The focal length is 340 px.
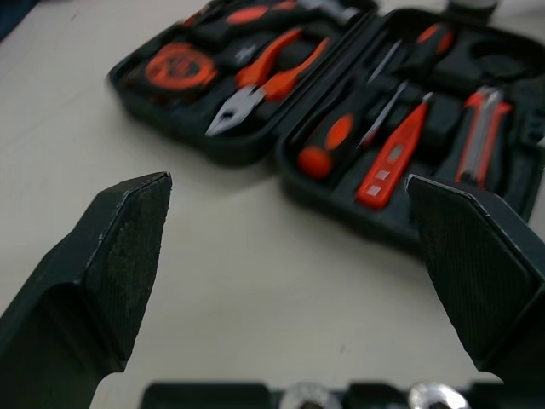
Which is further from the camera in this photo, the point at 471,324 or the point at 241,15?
the point at 241,15

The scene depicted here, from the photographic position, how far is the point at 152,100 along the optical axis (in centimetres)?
24.4

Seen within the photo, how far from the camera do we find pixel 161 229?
0.302ft

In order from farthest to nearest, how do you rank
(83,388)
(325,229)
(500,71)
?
(500,71) > (325,229) > (83,388)

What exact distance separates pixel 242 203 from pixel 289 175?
0.036m

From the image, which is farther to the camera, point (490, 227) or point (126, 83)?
point (126, 83)

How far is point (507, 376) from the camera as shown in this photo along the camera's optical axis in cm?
6.2

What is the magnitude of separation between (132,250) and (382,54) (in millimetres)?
291

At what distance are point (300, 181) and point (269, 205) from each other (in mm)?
26

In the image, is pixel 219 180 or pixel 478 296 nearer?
pixel 478 296

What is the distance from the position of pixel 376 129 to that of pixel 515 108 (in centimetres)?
10.7

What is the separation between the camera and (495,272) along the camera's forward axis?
63 millimetres

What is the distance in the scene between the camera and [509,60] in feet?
0.956

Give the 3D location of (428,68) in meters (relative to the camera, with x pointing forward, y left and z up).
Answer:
(0.275, -0.129, 0.112)

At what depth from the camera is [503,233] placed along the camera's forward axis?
0.062m

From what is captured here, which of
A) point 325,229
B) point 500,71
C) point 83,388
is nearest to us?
point 83,388

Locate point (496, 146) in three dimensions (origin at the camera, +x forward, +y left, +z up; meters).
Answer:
(0.223, -0.150, 0.038)

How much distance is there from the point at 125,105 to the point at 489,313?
26.5 cm

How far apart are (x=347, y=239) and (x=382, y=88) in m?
0.134

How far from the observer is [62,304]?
55mm

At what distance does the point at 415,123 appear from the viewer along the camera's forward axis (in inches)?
9.20

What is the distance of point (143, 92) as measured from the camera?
0.248 metres

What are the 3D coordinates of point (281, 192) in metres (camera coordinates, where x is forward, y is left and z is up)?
(0.219, -0.005, 0.007)
